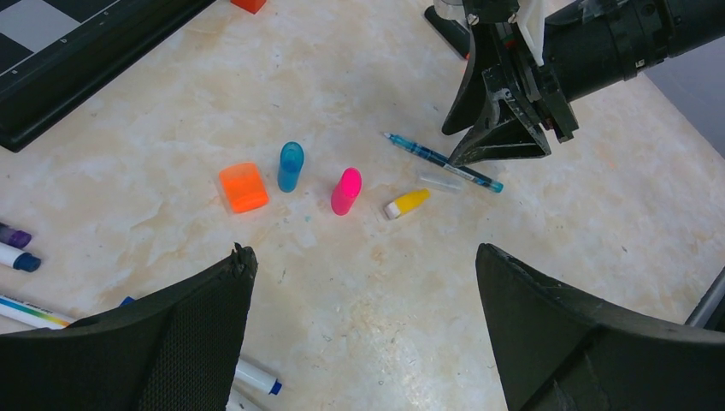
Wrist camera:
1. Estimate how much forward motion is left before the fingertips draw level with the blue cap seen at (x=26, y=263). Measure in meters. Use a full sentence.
The forward offset of the blue cap seen at (x=26, y=263) from the gripper's fingertips along the gripper's pointing direction is 0.026 m.
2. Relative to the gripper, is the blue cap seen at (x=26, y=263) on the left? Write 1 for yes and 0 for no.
1
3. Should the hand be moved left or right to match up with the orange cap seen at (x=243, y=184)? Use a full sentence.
The orange cap seen at (x=243, y=184) lies to the gripper's left.
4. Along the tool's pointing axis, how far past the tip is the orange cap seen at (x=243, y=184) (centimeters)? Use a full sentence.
The approach depth from the fingertips to the orange cap seen at (x=243, y=184) is about 9.7 cm.
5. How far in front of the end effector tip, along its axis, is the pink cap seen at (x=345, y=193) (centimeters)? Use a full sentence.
The approach depth from the fingertips to the pink cap seen at (x=345, y=193) is about 9.5 cm.
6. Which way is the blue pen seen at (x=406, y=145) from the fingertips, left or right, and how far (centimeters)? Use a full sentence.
The lateral shift required before the jaws line up with the blue pen seen at (x=406, y=145) is 3.3 cm right.
